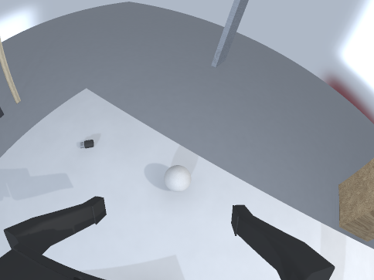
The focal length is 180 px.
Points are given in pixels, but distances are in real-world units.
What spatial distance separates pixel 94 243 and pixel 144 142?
0.659ft

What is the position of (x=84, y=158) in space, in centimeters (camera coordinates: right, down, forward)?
(-18.4, 3.3, 28.4)

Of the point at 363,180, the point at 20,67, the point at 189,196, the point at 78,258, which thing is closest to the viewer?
the point at 78,258

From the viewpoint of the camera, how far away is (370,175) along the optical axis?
2.691 feet

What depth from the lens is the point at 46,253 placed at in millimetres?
168

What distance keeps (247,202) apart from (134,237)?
200 millimetres

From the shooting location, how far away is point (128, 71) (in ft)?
5.121

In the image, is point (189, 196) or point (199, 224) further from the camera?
point (189, 196)

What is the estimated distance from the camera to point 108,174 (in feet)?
0.909

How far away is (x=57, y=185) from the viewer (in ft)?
0.787

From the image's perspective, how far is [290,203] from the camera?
997mm

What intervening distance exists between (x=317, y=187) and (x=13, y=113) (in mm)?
2570

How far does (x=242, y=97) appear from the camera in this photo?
1660 mm

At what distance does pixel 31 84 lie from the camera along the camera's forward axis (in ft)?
3.985

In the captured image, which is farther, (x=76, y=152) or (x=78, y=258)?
(x=76, y=152)

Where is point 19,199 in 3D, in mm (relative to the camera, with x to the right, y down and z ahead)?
(-294, 100, 200)

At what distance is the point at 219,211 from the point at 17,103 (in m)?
1.770

